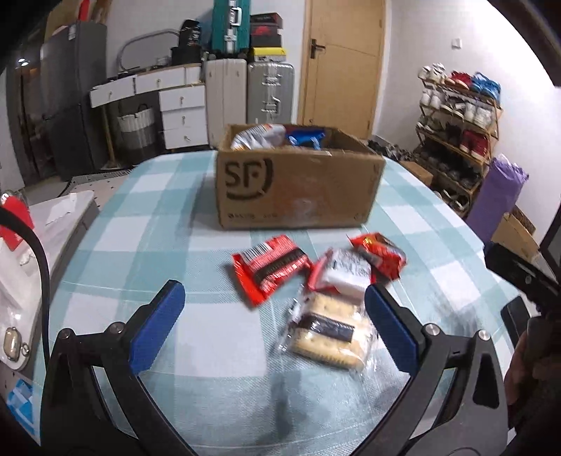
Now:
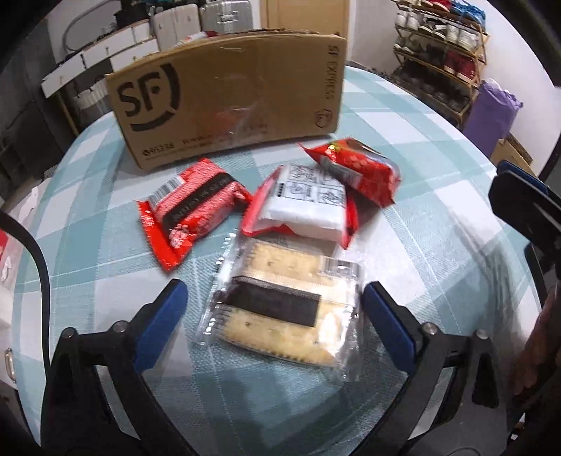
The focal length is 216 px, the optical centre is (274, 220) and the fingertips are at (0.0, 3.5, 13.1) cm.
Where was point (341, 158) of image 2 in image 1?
[371, 248]
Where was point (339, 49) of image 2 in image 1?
[379, 167]
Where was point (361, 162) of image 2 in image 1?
[383, 252]
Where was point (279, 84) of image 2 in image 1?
[337, 189]
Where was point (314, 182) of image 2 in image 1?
[353, 262]
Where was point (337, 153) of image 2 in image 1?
[370, 245]
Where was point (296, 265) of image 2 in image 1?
[340, 309]
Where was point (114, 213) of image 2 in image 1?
[196, 255]
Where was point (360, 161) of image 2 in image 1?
[383, 251]
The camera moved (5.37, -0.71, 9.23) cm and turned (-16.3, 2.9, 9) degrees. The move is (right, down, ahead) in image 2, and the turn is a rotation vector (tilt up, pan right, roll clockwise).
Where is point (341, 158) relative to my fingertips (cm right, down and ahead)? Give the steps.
Same point in image 1: (371, 248)
Lens distortion: too large to triangulate
Depth: about 14.6 cm
Right of the camera: about 4.8 cm
Down from the camera: about -4.5 cm
Offset = (right, down, depth) - fingertips = (4.8, -4.5, 14.6) - (0.0, 3.5, 13.1) = (4.8, -8.0, 1.5) cm
Would the fingertips close on that exact spot? no
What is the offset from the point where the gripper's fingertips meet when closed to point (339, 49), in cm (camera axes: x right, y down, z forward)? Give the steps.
Same point in image 1: (379, 167)
Lens distortion: too large to triangulate
Depth: about 15.3 cm
Right of the camera: about 6.3 cm
Down from the camera: about -16.5 cm
Offset = (right, down, depth) - fingertips = (6.3, -16.5, 15.3) - (0.0, 3.5, 13.1) = (6.3, -20.0, 2.2) cm
Would the fingertips close on that exact spot? no
